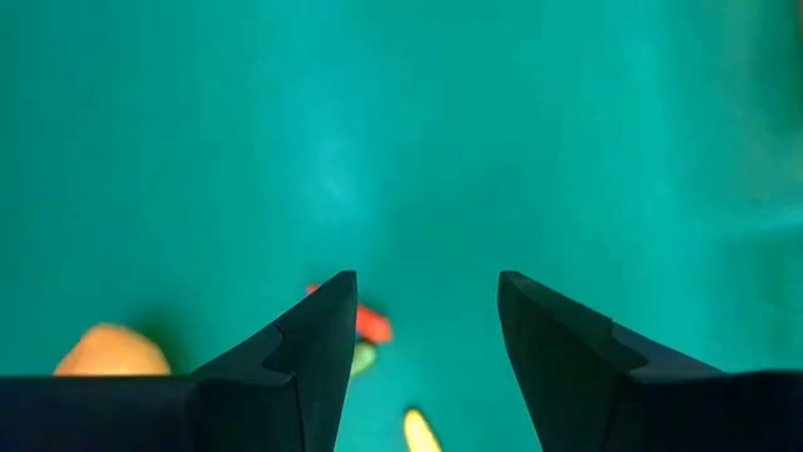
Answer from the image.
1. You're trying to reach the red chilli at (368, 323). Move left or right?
left
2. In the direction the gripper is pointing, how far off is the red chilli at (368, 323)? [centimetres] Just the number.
11.3
